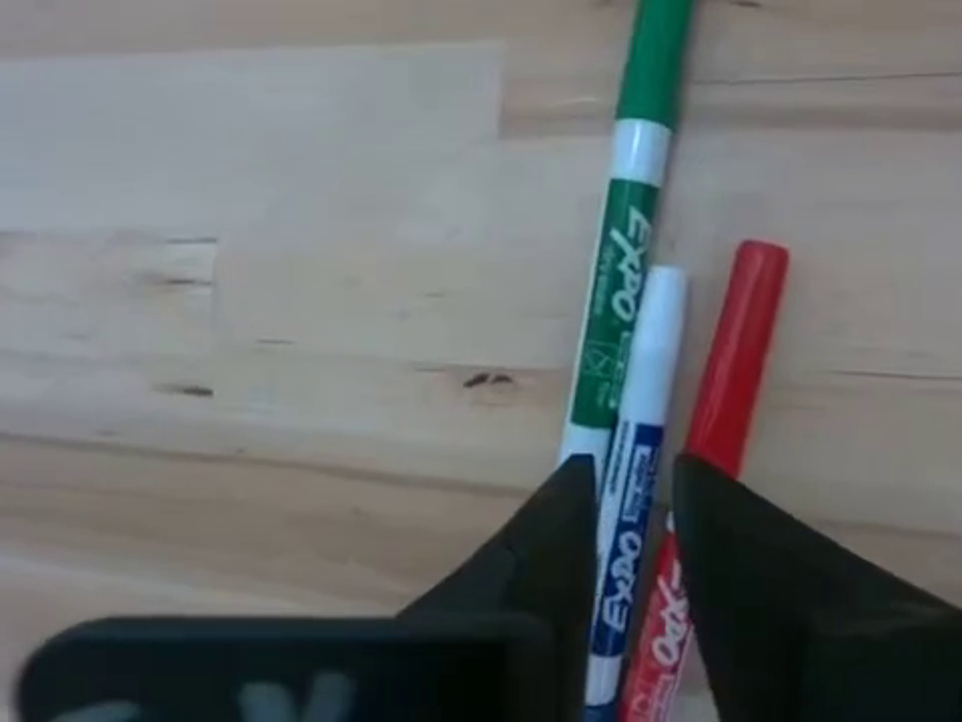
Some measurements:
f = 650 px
How far would my fingertips travel in a straight line to get to the red marker at <750, 307>? -> 1.6 in.
how far left or right do the fingers have to go to be in line with the green-capped marker at <656, 57> -> Right: 0.2 in.
In the gripper's own coordinates, how far up or down is the green-capped marker at <656, 57> from its approach axis? -> Up: 2.6 in.
In the direction the gripper is pointing, how far off is the green-capped marker at <656, 57>? -> 1.7 in.
